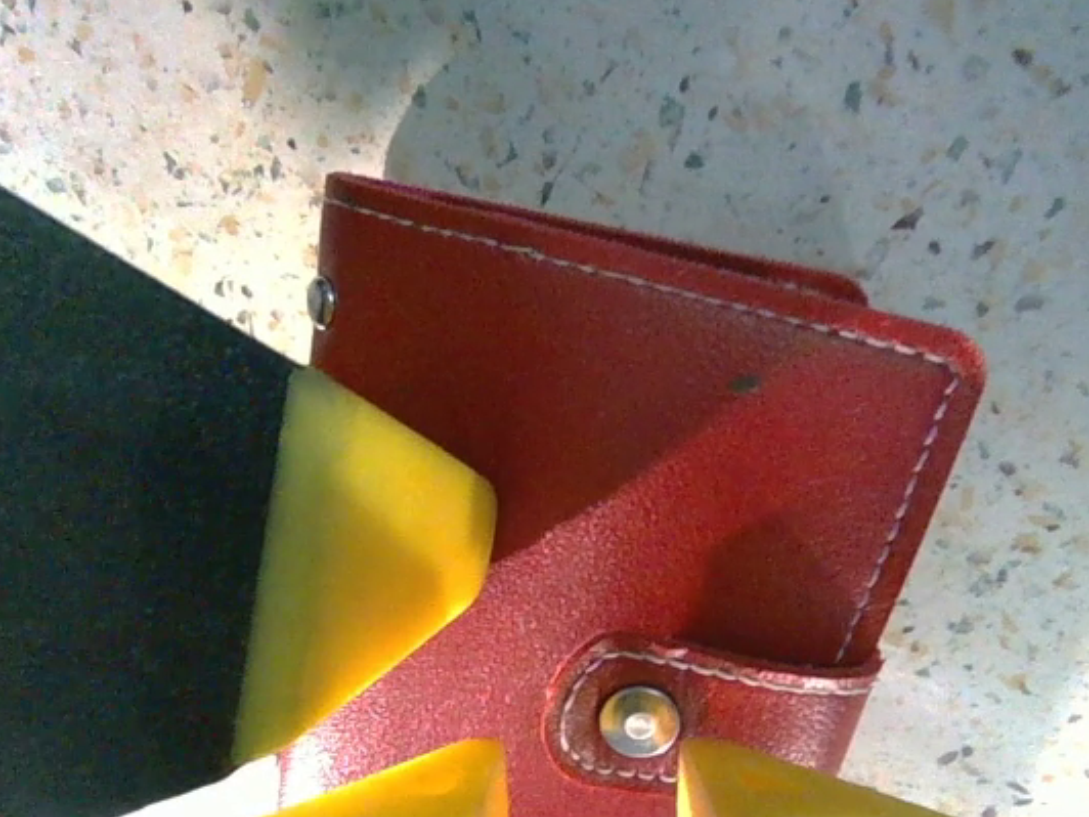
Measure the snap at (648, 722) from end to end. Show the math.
True size ≈ 1.0 cm
Edge pixels: (598, 722), (680, 722)
Apparent size = 680 - 598 = 82 px
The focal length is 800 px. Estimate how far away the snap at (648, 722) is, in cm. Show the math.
Depth = focal length * true size / apparent size = 800 * 1.0 / 82 = 9.8 cm
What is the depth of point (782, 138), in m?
0.094
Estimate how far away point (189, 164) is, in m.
0.115
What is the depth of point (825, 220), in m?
0.096
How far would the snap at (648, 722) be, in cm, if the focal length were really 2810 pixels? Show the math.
Depth = focal length * true size / apparent size = 2810 * 1.0 / 82 = 34.3 cm
